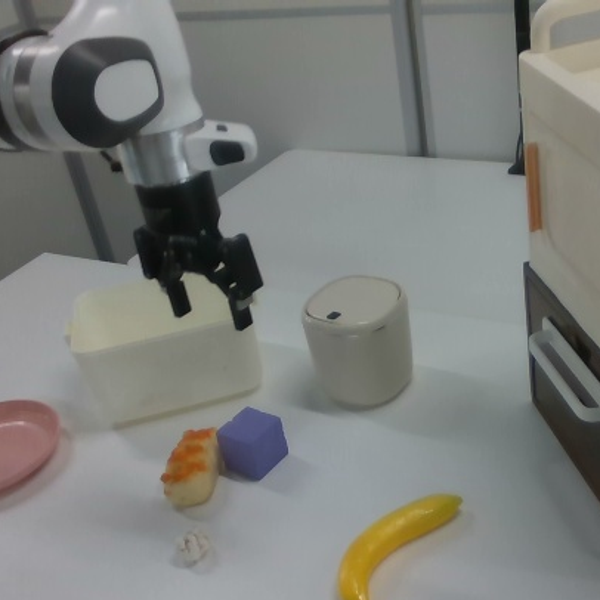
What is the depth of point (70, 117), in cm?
72.9
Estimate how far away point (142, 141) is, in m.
0.827
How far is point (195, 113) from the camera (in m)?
0.849
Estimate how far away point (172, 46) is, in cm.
80.9
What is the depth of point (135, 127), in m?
0.783
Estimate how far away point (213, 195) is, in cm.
89.5
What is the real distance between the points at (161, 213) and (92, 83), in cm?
16.7
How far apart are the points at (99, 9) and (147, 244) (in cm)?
26.0
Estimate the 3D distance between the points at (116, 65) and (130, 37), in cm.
4.7
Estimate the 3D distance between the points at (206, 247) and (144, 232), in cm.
9.3
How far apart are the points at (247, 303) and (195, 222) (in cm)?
10.0
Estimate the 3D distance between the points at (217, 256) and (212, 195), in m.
0.063
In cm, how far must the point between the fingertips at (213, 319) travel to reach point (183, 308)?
4.4
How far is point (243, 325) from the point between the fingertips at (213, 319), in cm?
5.2
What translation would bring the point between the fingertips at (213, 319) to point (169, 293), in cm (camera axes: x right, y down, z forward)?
-4.8, -2.9, 0.1
